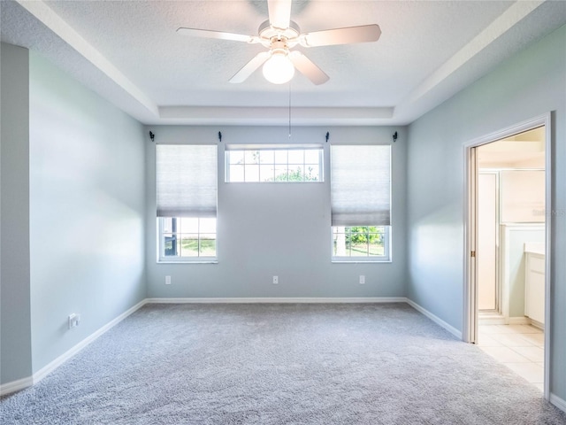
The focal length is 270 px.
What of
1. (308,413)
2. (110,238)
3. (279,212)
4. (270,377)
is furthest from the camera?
(279,212)

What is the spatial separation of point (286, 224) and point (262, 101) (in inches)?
66.9

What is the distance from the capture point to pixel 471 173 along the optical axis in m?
2.75

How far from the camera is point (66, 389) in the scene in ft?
6.71

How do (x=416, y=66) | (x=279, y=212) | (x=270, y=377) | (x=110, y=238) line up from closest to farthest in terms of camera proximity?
(x=270, y=377)
(x=416, y=66)
(x=110, y=238)
(x=279, y=212)

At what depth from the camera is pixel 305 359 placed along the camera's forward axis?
7.95ft

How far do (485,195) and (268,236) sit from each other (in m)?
2.85

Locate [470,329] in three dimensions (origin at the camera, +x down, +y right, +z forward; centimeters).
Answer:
(121, 193, 276)

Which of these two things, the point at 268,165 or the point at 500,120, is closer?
the point at 500,120

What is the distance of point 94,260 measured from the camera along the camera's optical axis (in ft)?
9.28

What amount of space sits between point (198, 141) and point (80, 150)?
1555 mm

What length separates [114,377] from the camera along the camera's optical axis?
2.18 m

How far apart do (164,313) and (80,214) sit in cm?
163

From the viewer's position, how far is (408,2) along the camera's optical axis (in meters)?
1.77

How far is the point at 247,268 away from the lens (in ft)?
12.9

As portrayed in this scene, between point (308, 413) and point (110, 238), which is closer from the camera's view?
point (308, 413)

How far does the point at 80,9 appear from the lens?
1819mm

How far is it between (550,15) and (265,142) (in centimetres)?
297

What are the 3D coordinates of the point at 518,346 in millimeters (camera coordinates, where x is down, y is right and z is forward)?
(1359, 2390, 2717)

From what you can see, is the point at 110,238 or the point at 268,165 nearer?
the point at 110,238

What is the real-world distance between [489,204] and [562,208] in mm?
1641

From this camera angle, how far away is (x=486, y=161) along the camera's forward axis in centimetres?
347

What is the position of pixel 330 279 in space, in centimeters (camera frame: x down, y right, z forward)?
(98, 70, 395)
